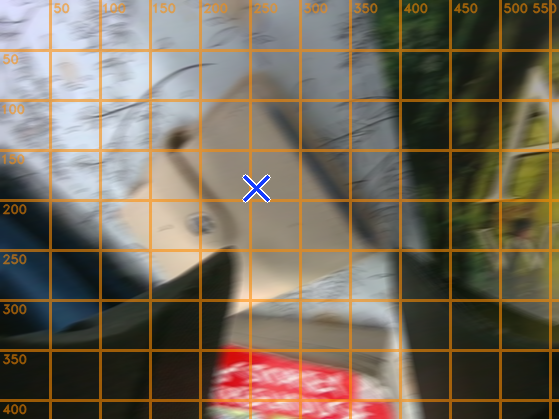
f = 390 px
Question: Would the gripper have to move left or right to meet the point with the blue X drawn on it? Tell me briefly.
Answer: Should be left.

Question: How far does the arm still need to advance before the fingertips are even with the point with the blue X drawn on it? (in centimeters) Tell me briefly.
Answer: Roughly 1.1 cm.

